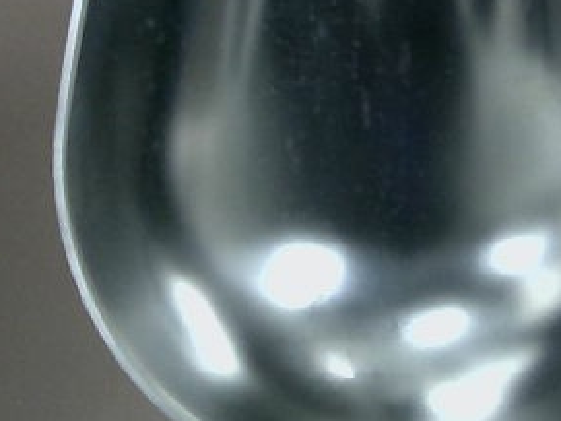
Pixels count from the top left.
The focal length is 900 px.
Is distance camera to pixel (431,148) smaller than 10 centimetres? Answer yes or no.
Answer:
no
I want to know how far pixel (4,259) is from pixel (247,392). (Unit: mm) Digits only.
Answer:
230
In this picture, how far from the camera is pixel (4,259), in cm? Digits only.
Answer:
33.5
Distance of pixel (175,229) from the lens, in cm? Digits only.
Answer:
13.5
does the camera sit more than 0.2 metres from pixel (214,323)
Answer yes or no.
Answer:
no
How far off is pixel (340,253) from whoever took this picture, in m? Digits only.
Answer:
0.136
